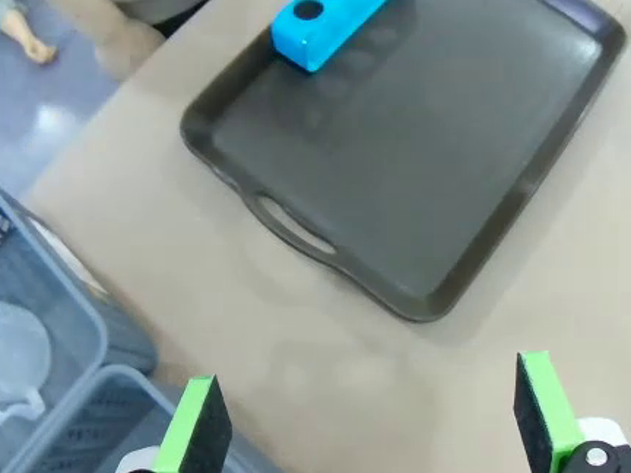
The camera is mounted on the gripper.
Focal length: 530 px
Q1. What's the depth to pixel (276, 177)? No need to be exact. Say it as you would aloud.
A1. Forty-seven centimetres.

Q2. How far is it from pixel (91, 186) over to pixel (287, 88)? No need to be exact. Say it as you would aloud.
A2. Twenty-one centimetres.

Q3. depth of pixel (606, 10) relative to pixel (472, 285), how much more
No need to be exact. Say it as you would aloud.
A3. Seven centimetres.

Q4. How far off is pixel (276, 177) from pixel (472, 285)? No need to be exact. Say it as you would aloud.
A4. Nineteen centimetres.

